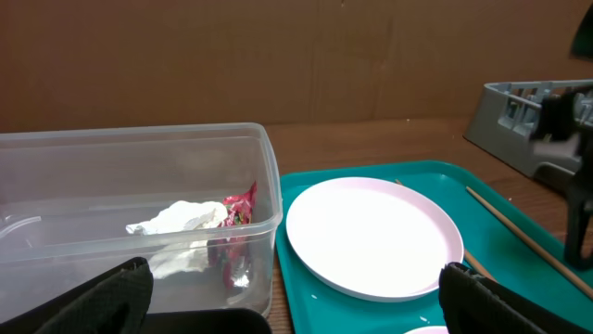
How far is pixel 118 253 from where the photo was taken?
18.9cm

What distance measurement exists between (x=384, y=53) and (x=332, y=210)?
0.375 meters

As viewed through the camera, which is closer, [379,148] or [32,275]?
[32,275]

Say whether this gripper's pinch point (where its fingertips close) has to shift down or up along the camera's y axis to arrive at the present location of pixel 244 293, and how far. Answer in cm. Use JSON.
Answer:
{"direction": "down", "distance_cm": 6.6}

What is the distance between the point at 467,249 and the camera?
1.085 ft

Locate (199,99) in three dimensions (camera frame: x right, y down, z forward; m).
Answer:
(-0.186, -0.131, 0.575)

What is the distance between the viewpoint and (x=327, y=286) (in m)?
0.285

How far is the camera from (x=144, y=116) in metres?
0.573

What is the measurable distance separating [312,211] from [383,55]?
390 millimetres

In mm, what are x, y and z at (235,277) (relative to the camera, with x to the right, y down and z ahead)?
(-46, 82, 226)

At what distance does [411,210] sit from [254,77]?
1.223ft

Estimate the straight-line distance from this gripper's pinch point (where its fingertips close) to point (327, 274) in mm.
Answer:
205

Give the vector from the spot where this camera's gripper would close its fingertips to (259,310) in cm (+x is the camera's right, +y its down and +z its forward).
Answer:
(-3.0, 8.6, 15.7)

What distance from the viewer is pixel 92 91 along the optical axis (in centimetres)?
53.5

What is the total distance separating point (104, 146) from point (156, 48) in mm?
261

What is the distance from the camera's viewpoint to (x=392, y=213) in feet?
1.217

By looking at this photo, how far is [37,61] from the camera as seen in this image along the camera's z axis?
1.634 ft

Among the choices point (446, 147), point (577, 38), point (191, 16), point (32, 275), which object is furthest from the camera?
point (446, 147)

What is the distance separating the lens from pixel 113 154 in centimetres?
34.0

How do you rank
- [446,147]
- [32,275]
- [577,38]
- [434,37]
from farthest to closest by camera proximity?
[434,37] > [446,147] > [577,38] > [32,275]

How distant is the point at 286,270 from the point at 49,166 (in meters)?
0.289

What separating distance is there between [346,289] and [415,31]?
52.1 cm

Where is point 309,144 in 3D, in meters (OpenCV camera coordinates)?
(0.023, -0.044, 0.551)

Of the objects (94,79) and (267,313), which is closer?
(267,313)

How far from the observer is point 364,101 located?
634 millimetres

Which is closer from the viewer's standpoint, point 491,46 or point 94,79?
point 94,79

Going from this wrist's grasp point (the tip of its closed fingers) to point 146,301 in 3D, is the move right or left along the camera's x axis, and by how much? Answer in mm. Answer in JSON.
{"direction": "left", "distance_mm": 46}
